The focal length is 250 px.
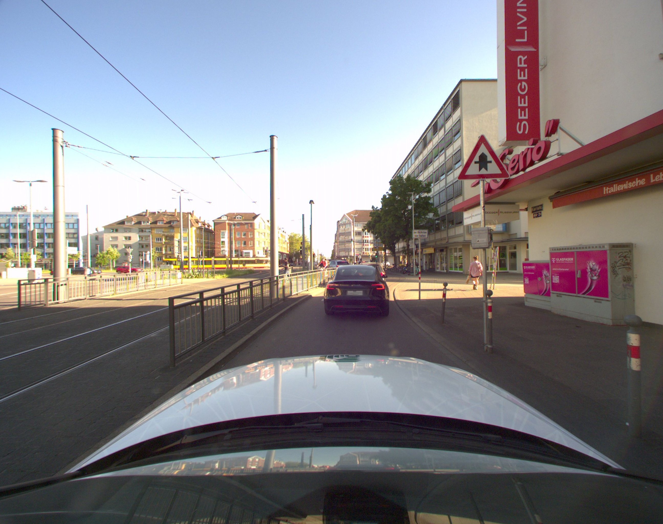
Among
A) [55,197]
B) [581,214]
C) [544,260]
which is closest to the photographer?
[581,214]

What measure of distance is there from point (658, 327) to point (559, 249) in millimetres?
2236

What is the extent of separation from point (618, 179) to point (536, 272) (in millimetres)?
2905

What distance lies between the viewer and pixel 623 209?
5.40 meters

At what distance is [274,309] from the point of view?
7.30m

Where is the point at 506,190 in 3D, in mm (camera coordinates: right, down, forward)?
(4685, -1912, 6837)

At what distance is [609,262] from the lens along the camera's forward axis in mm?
5262

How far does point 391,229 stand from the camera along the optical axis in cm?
2754

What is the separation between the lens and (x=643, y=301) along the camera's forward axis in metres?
5.09

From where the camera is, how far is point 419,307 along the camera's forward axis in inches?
311

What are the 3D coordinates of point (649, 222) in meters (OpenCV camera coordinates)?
(6.27, -0.76, 4.96)

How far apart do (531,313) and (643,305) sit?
191cm

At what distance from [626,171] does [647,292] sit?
2459mm

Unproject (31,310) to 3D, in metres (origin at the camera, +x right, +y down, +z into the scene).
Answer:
(-9.73, 1.57, 7.92)

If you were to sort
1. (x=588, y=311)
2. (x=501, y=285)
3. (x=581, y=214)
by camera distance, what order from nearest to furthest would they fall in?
(x=588, y=311)
(x=581, y=214)
(x=501, y=285)

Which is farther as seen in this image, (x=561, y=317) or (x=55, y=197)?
(x=55, y=197)

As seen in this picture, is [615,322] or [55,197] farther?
[55,197]

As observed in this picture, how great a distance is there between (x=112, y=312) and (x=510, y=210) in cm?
1284

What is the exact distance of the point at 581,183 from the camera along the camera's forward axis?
621 centimetres

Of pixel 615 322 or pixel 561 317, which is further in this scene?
pixel 561 317

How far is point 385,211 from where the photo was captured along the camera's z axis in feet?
94.7

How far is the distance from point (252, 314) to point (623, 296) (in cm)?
824

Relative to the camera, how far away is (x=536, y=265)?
722 cm
